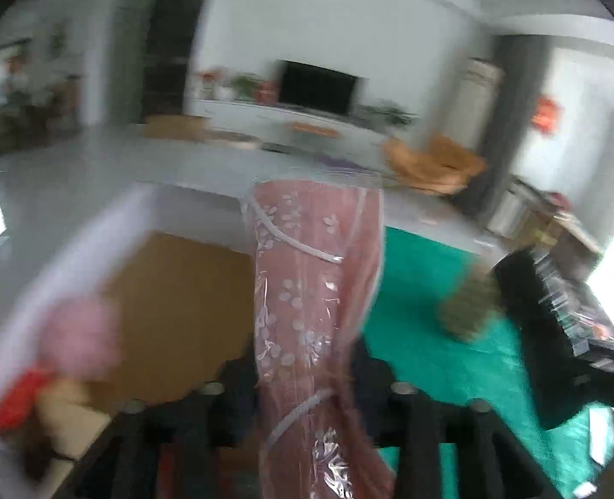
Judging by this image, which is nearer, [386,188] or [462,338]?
[462,338]

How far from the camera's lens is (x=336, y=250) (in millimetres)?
116

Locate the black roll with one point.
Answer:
[534,319]

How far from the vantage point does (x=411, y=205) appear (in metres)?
2.174

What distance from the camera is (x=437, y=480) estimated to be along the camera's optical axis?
0.123ft

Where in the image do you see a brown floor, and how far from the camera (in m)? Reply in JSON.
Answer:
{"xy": [179, 304], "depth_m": 0.327}

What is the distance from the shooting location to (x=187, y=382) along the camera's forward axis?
0.248 meters

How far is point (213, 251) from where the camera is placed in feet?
1.401

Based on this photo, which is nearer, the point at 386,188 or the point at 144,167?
the point at 144,167

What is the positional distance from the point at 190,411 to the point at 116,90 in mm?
4040

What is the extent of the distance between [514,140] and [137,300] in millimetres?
2894

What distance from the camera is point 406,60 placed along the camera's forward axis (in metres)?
2.126

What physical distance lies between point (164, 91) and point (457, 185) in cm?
312.5

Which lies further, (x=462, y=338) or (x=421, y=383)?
(x=462, y=338)

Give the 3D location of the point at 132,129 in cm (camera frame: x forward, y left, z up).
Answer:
(249.8, 210.6, 151.5)

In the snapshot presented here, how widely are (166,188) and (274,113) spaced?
2.463 m

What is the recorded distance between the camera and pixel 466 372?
0.341 meters

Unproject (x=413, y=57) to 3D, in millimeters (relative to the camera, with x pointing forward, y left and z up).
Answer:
(2086, -1109, 2039)

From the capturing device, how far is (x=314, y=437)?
0.076 metres
